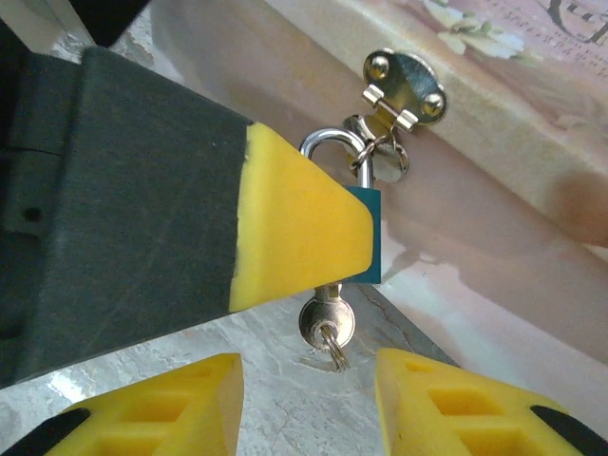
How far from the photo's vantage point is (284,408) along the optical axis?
19.6cm

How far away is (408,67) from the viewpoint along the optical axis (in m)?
0.08

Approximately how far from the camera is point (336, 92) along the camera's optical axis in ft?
0.34

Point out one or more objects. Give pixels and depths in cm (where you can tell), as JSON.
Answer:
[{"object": "silver key", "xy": [326, 321], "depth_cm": 9.5}, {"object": "steel shackle", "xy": [329, 142]}, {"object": "small padlock", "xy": [376, 222], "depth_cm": 9.6}]

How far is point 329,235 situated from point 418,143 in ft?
0.13

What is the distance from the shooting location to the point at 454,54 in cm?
7.5

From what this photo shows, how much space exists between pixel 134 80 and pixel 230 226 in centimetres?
3.3

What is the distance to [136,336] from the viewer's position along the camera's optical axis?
60 millimetres

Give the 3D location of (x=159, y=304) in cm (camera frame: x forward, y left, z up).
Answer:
(6.3, 2.5, -1.3)

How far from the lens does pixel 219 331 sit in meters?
0.21

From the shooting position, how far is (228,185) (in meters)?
0.07

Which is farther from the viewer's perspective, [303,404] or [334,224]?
[303,404]

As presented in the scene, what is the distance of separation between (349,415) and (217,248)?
0.16 m

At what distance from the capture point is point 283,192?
0.239 feet

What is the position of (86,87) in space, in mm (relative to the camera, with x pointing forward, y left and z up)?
(67, 40, 25)

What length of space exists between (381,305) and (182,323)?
0.533 feet

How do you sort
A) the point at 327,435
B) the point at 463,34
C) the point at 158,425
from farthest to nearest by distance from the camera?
the point at 327,435
the point at 463,34
the point at 158,425

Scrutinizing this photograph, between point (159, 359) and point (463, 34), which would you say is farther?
point (159, 359)
